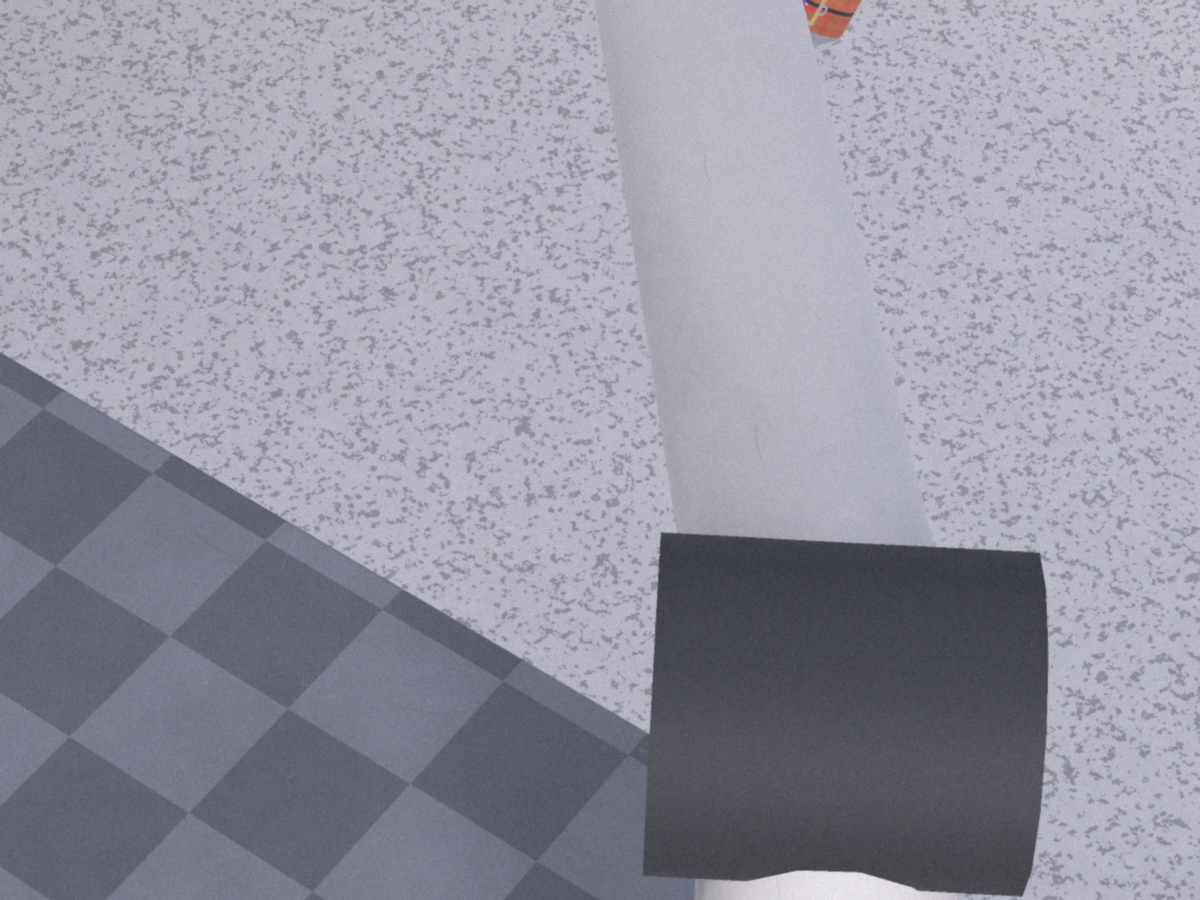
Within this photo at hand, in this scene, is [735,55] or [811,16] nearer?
[735,55]

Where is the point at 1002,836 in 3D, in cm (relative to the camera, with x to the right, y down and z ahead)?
(6.5, 6.2, 52.6)

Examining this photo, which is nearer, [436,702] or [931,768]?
[931,768]

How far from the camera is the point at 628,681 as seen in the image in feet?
5.411

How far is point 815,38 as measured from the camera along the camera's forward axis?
0.964 m

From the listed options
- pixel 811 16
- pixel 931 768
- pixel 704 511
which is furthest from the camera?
pixel 811 16

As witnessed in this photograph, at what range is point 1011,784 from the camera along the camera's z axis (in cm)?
52.1

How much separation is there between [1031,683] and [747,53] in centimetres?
18.5

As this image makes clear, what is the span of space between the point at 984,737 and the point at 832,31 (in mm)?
479

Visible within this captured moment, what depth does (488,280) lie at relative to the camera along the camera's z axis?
5.987ft

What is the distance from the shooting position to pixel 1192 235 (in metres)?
1.855

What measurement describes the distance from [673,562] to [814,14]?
450mm

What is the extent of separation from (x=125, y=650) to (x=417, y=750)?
0.282 ft

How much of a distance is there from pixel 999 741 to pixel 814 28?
472mm

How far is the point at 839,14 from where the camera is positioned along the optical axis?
96.5cm

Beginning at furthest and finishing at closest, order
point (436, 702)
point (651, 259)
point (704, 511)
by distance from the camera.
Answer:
point (436, 702), point (651, 259), point (704, 511)

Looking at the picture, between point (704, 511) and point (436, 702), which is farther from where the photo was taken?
point (436, 702)

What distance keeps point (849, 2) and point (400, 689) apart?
0.250m

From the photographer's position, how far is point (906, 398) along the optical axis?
1.773 m

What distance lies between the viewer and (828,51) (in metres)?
1.948

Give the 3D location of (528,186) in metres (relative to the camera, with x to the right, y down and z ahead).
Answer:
(-0.041, -0.150, 1.872)

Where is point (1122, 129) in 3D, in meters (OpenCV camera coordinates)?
(0.304, -0.187, 1.909)

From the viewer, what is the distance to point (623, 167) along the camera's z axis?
0.665 m
